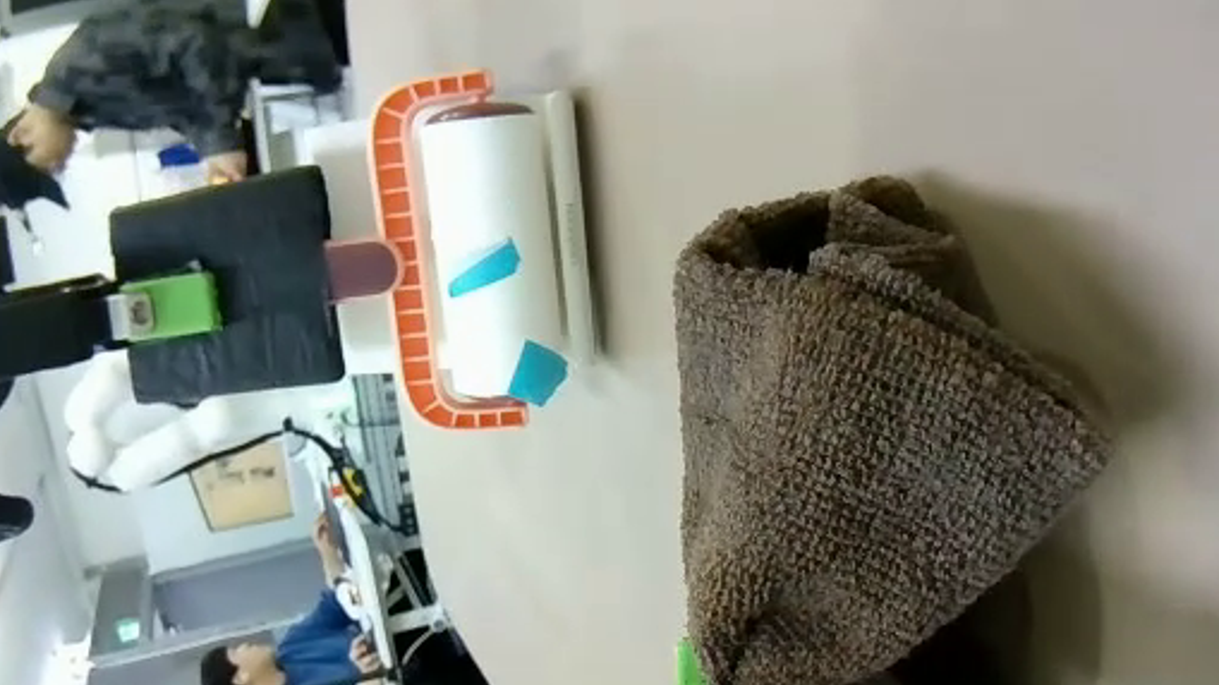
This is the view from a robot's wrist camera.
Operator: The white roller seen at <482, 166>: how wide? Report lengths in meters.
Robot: I'd estimate 0.044 m.
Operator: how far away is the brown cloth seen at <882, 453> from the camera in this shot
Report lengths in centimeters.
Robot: The camera is 10.9 cm from the brown cloth seen at <882, 453>.
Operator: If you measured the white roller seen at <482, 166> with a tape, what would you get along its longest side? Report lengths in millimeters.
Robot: Estimated 97 mm.
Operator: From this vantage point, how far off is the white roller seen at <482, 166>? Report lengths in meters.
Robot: That's 0.290 m.
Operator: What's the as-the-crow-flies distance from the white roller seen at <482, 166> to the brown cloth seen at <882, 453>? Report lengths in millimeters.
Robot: ~216 mm
